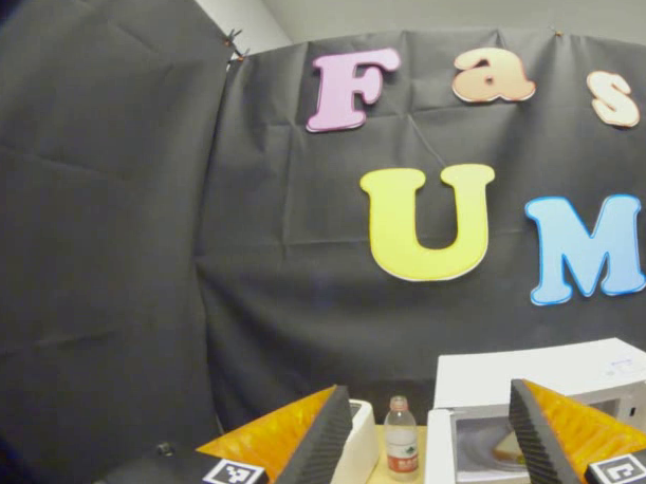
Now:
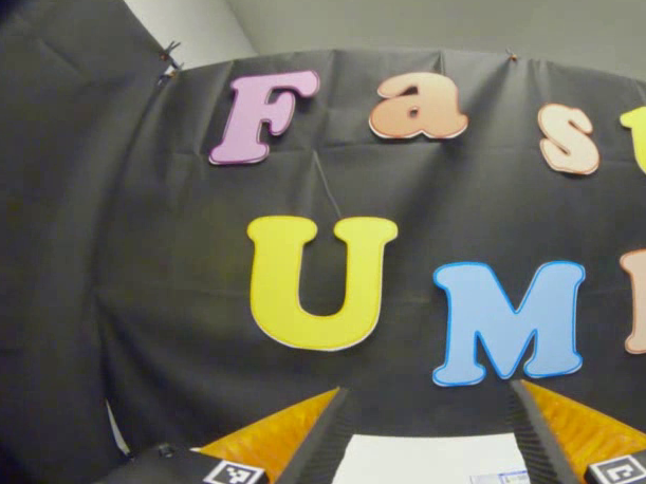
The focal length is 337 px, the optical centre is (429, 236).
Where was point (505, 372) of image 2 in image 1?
[588, 291]
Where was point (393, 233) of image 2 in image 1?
[491, 175]
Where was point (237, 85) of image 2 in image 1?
[320, 63]
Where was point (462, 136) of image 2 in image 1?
[532, 98]
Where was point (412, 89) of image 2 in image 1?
[483, 61]
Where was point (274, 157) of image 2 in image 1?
[371, 122]
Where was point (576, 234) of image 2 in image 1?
[630, 174]
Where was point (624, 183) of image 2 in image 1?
out of view
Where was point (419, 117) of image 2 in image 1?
[494, 84]
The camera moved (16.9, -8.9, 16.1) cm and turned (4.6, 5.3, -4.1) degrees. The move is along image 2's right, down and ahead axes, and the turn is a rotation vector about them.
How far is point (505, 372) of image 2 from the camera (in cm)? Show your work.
Same point in image 1: (588, 291)
Lens distortion: too large to triangulate
Depth by eye ≈ 68.6 cm
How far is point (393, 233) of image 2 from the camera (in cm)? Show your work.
Same point in image 1: (491, 175)
Lens distortion: too large to triangulate
Depth by eye ≈ 74.5 cm
